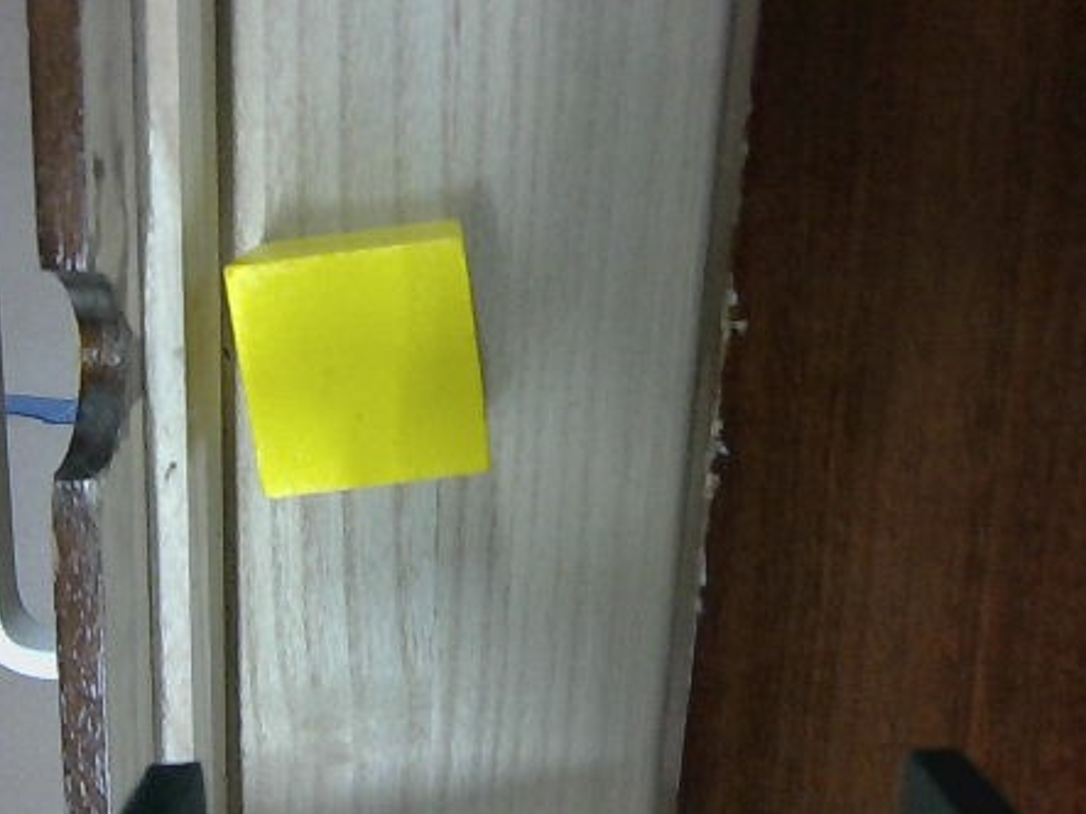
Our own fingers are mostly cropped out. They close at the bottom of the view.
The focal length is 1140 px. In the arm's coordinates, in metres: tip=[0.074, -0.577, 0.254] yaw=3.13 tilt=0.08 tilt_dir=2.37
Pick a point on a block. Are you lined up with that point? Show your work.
Block: pixel (356, 334)
Where the gripper would land: (479, 511)
Error right in the picture ≈ -0.028 m
Error up in the picture ≈ 0.054 m
Picture right, in the arm's axes = (cos(yaw), sin(yaw)) = (cos(3.13), sin(3.13)) = (-1.000, 0.012)
Picture up, in the arm's axes = (-sin(yaw), cos(yaw)) = (-0.012, -1.000)
Move = error right · picture right + error up · picture up = -0.028 · (-1.000, 0.012) + 0.054 · (-0.012, -1.000) = (0.027, -0.054) m
New position = tip + move = (0.074, -0.577) + (0.027, -0.054) = (0.101, -0.631) m
Length of the move = √(0.027² + (-0.054)²) = 0.060 m
Lined up (within 0.02 m)? 0.060 ≥ 0.02, so no
